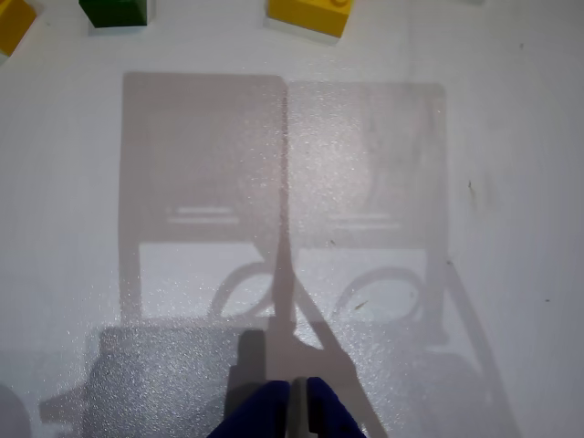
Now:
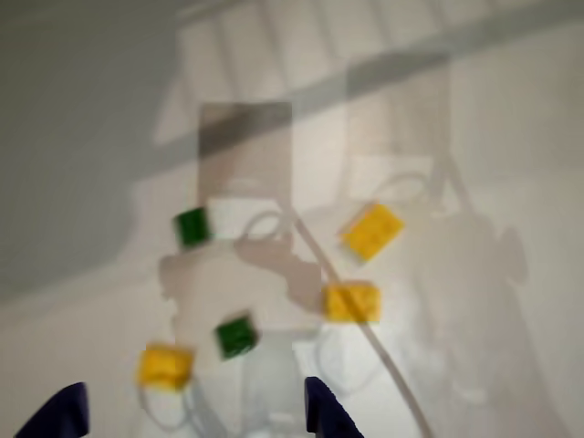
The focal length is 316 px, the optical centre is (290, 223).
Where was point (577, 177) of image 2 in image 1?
out of view
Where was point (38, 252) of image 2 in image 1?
out of view
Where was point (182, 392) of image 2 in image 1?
out of view
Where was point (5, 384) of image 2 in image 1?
out of view
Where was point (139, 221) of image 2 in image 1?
out of view
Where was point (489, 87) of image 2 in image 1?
out of view
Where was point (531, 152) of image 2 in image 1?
out of view
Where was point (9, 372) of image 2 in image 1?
out of view
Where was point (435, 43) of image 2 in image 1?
out of view
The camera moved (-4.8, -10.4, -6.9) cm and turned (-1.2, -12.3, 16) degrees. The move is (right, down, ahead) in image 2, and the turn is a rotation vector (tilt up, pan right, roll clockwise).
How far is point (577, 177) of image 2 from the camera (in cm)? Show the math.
Match in image 1: out of view, so can't triangulate
Estimated depth ≈ 14.6 cm
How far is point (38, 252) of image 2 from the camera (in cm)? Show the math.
Match in image 1: out of view, so can't triangulate
Estimated depth ≈ 19.2 cm
